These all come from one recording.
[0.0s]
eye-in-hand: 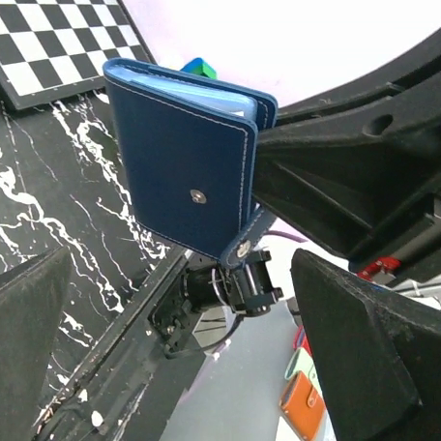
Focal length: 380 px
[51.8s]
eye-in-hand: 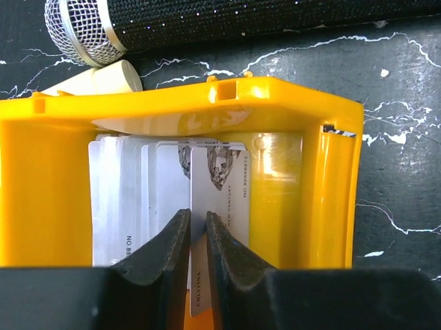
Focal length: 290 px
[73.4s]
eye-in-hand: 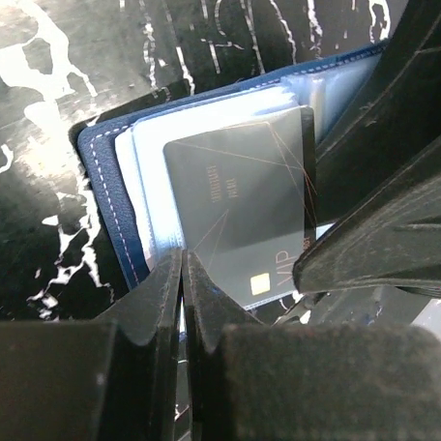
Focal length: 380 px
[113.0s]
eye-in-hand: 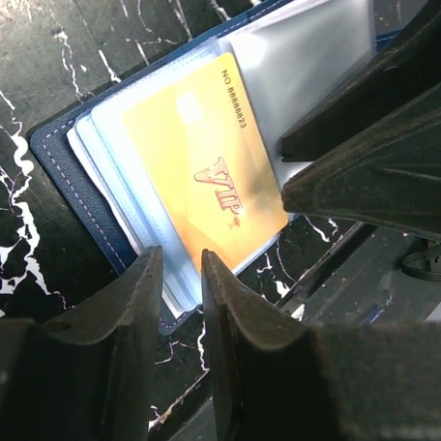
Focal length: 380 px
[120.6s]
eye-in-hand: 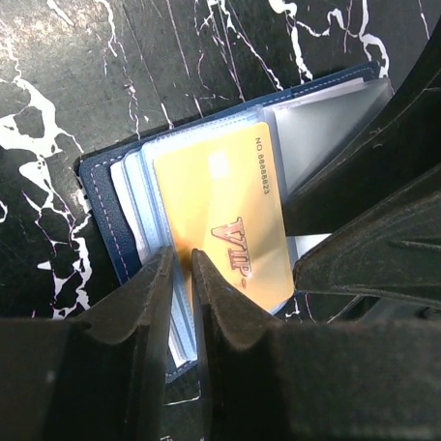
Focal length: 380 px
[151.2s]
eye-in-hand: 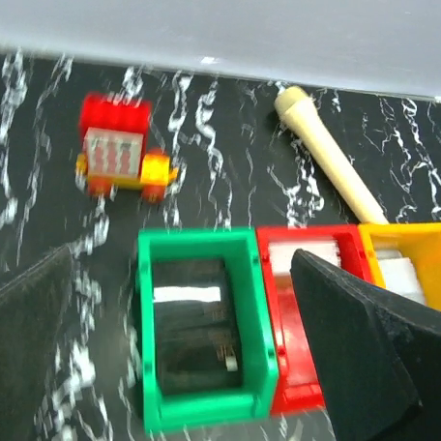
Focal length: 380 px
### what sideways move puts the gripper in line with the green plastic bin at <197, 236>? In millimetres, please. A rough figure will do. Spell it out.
fourteen millimetres to the right

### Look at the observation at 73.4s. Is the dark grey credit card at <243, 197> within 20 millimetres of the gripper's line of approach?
no

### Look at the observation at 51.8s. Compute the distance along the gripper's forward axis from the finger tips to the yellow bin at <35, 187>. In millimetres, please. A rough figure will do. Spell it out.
eighteen millimetres

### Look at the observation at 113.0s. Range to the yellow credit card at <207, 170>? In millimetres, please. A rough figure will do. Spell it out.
one hundred fifty-four millimetres

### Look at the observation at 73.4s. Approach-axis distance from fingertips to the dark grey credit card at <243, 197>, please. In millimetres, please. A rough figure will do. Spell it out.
fourteen millimetres

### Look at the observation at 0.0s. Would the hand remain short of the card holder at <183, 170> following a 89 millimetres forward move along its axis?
no

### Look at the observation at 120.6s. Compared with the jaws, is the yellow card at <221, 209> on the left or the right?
right

